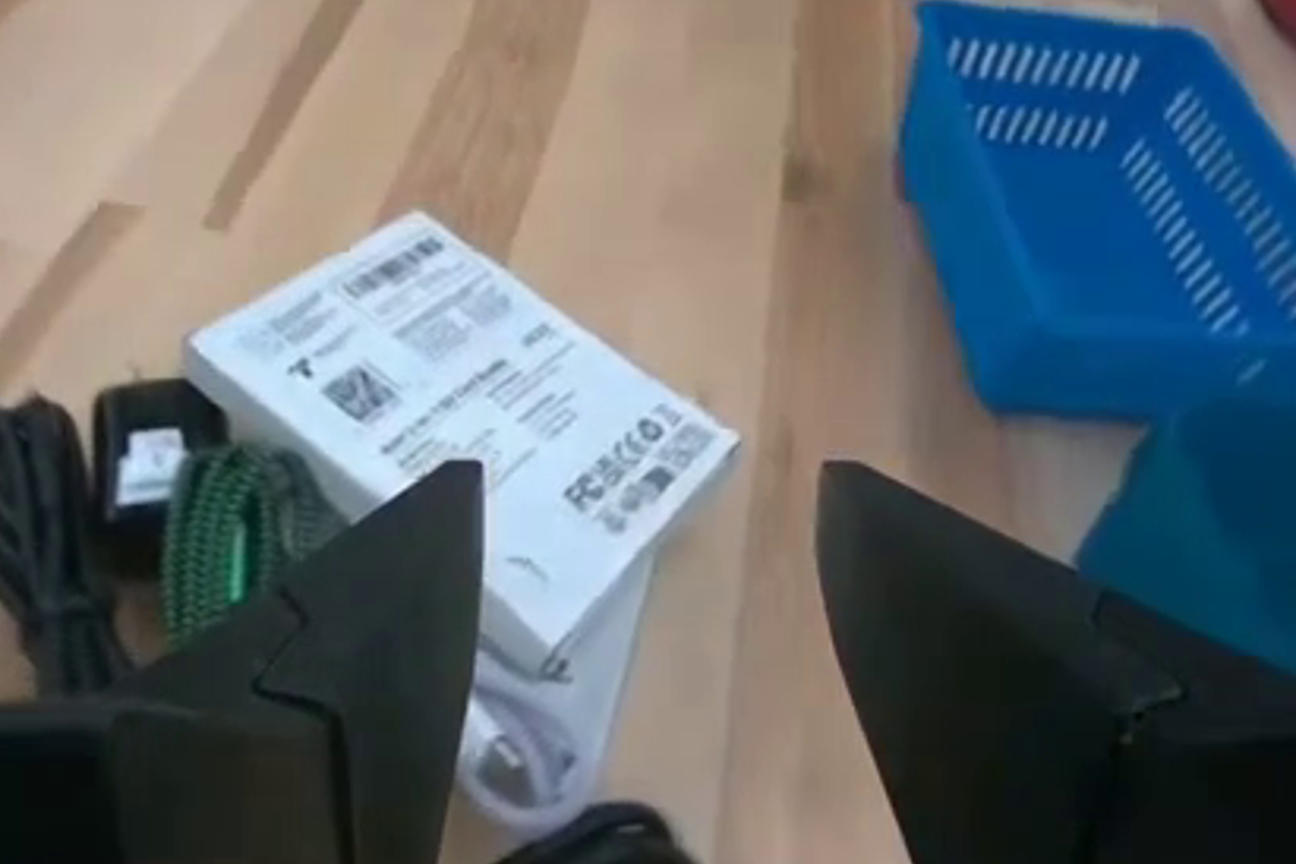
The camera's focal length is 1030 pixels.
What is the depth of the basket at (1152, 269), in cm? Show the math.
Real span ≈ 12.2 cm
Edge pixels: (935, 259), (1274, 139)
Span in pixels = √((1274 - 935)² + (259 - 139)²) = 360 px
Depth = focal length · real span / span in pixels = 1030 · 12.2 / 360 = 34.9 cm
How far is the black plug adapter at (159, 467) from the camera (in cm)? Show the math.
Real span ≈ 4.5 cm
Edge pixels: (159, 379), (159, 562)
Span in pixels = 562 - 379 = 183 px
Depth = focal length · real span / span in pixels = 1030 · 4.5 / 183 = 25.3 cm
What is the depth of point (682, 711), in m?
0.25
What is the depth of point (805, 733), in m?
0.25
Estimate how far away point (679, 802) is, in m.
0.24
